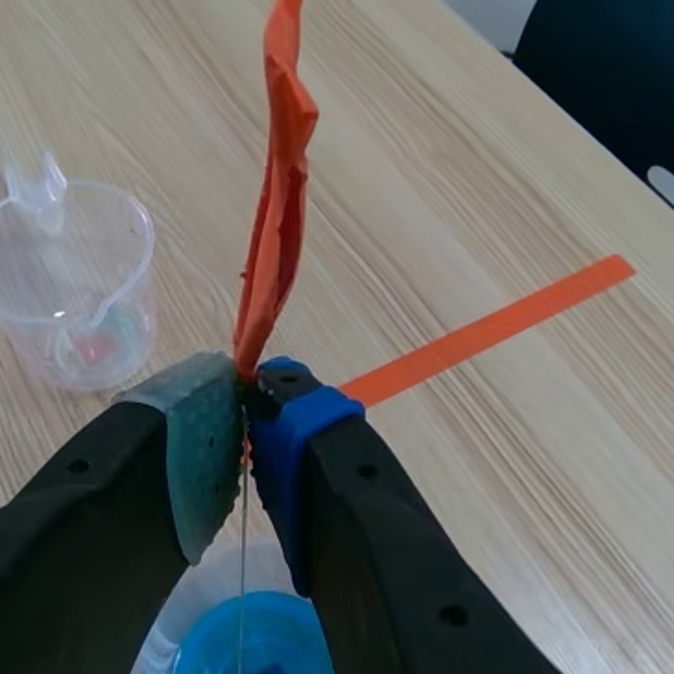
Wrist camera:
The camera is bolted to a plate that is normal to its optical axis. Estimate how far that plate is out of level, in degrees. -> 34
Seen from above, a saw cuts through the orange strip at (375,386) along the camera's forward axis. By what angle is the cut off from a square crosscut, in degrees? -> 30
